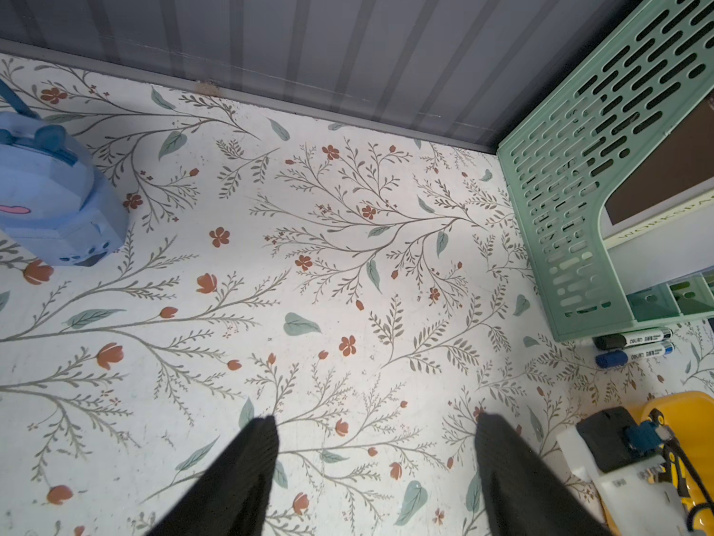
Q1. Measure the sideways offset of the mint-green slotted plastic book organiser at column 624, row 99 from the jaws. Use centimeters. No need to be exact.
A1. Right: 24 cm

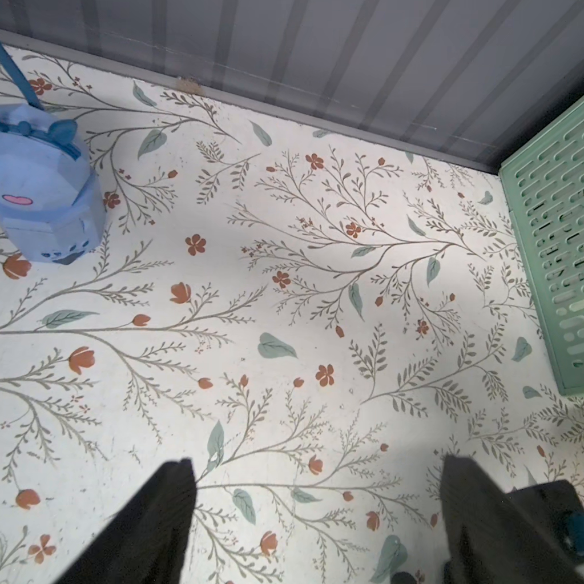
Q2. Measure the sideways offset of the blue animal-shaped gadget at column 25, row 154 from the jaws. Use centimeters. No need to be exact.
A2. Left: 14 cm

